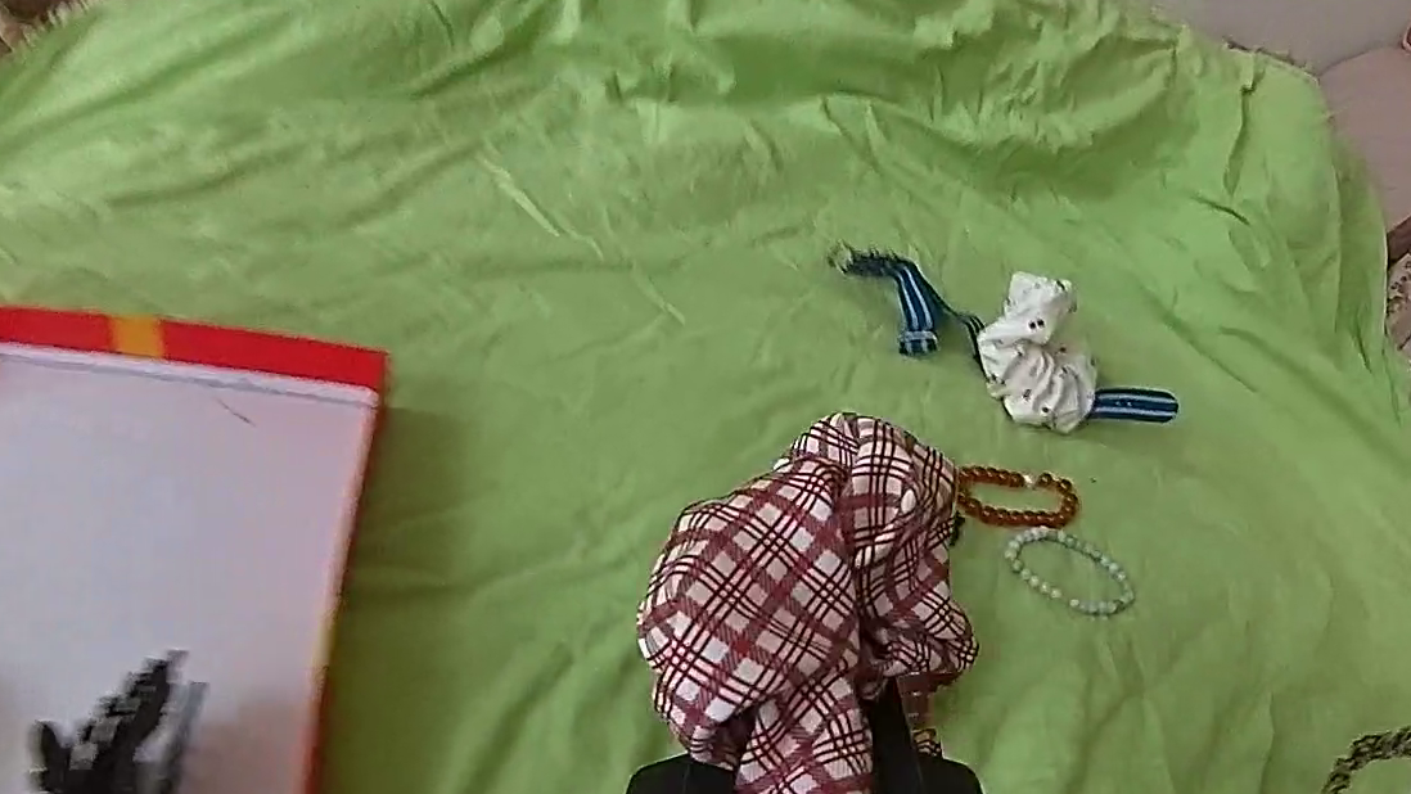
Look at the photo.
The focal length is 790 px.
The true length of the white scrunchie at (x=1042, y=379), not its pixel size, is 8.8 cm.
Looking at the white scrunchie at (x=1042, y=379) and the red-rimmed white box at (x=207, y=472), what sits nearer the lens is the red-rimmed white box.
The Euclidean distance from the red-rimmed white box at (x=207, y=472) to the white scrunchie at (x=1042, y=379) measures 39.7 cm.
